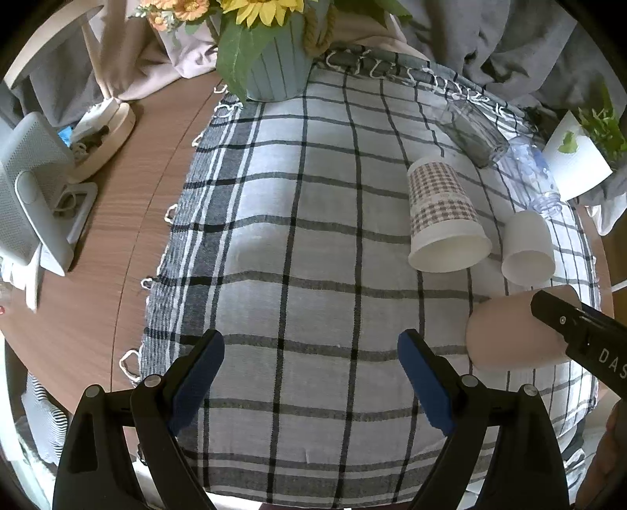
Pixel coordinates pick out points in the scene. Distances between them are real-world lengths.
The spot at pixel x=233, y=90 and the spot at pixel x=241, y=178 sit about 101 mm from each other.
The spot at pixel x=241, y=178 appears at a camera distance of 236 mm.
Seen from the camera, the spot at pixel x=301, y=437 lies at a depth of 162 mm.
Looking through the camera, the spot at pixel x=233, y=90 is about 193 mm away.
